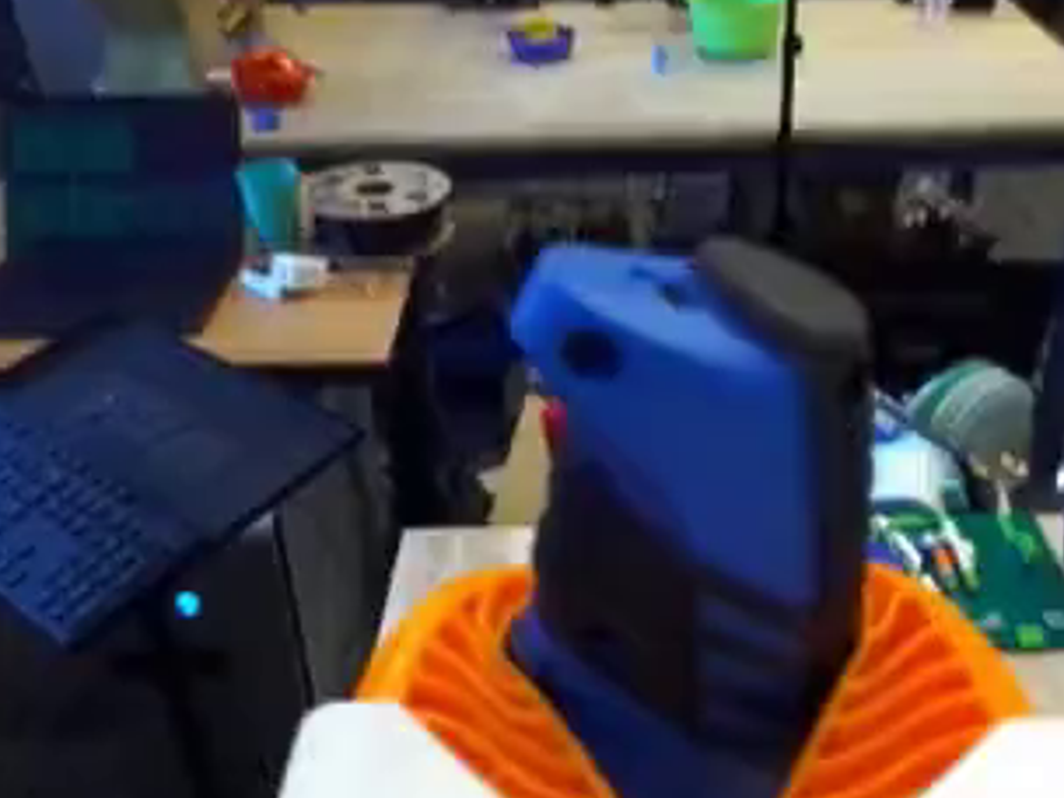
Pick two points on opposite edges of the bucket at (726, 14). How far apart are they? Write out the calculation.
Actual size ≈ 17.5 cm
Edge pixels: (691, 14), (782, 14)
Apparent size = 782 − 691 = 91 px
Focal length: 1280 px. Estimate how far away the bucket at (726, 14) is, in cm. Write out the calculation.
Distance = focal length × actual size ÷ apparent size = 1280 × 17.5 ÷ 91 = 246.2 cm
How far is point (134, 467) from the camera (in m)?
1.042
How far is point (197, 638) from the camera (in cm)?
160.9
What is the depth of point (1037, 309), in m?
2.302
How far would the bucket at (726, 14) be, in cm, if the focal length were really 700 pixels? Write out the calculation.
Distance = focal length × actual size ÷ apparent size = 700 × 17.5 ÷ 91 = 134.6 cm
